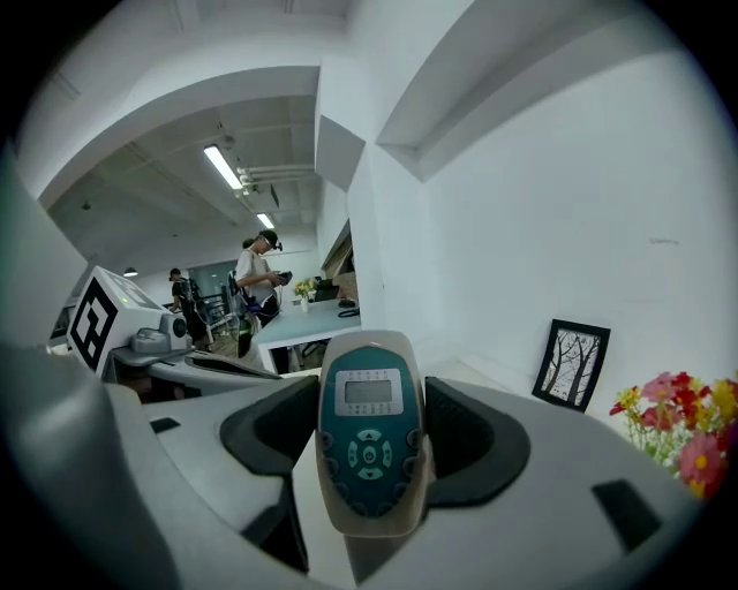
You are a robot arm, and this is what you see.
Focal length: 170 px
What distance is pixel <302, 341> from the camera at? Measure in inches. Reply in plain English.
Roughly 37.4 inches.

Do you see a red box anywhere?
No

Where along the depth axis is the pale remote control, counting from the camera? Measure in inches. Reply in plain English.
Approximately 3.1 inches.

